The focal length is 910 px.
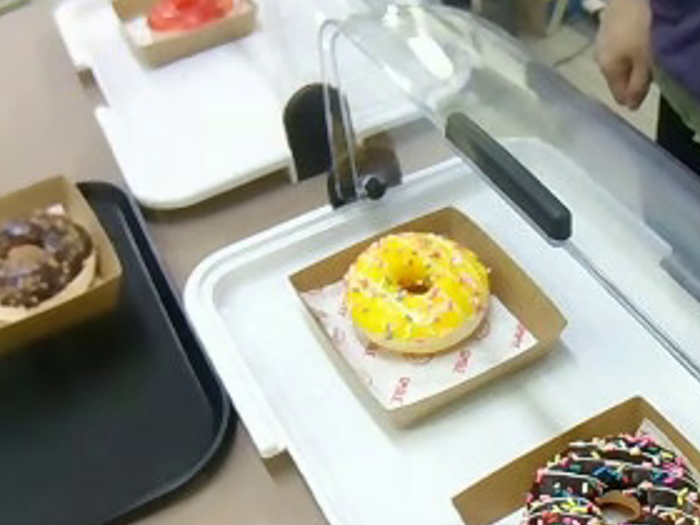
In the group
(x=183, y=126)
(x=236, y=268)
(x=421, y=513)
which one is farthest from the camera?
(x=183, y=126)

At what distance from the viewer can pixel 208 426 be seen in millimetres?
566

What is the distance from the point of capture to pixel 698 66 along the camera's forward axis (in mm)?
628

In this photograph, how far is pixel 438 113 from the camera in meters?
0.447

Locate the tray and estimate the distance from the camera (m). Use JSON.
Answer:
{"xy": [38, 446], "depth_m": 0.577}

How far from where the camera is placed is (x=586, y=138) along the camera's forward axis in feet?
1.469

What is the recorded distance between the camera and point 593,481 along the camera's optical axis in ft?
1.464

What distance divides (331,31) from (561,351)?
25.1 centimetres

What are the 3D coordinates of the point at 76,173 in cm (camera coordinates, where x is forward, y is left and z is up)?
(80.0, 25.1, 8.1)

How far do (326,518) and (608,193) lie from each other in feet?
0.800

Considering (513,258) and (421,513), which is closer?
(421,513)

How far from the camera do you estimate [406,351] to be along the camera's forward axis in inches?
22.15

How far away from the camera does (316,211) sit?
66.7 centimetres

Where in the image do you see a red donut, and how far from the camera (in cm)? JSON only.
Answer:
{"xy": [191, 3], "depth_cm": 94.9}

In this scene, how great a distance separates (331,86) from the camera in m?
0.614

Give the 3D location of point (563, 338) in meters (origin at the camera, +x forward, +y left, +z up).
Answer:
(0.566, -0.136, -0.049)

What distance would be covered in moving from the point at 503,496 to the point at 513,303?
0.151 m

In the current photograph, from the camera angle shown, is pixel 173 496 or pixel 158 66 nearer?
pixel 173 496

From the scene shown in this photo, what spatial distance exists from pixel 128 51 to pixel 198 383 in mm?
485
